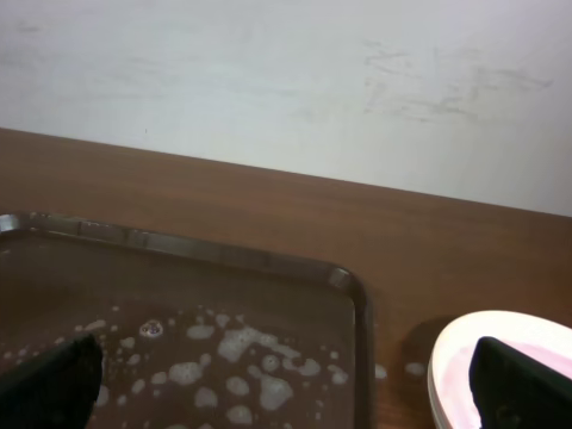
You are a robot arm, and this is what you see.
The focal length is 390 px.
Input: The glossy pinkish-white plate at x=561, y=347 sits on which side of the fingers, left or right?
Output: right
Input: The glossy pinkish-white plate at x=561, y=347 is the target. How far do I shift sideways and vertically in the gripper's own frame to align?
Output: 23.2 cm right; 16.4 cm down.
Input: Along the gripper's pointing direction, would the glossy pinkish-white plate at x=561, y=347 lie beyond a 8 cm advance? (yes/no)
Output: Yes.
